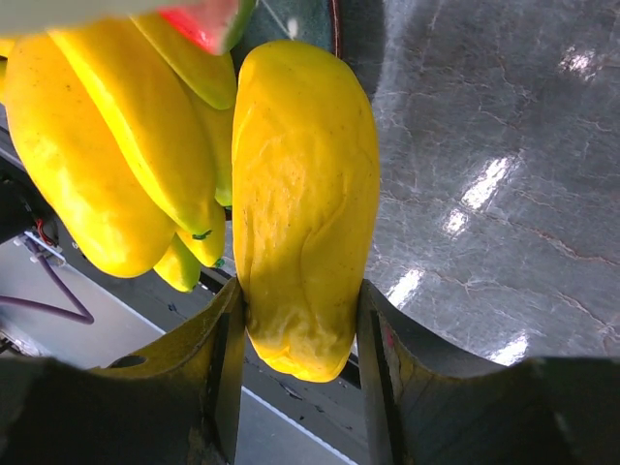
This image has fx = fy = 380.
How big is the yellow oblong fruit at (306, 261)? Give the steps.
Actual size ≈ 11.2 cm
Endpoints: (306, 44), (306, 381)
Size in pixels = 381 − 44 = 337 px
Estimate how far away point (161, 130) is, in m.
0.15
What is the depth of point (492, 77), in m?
0.16
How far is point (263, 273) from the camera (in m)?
0.12
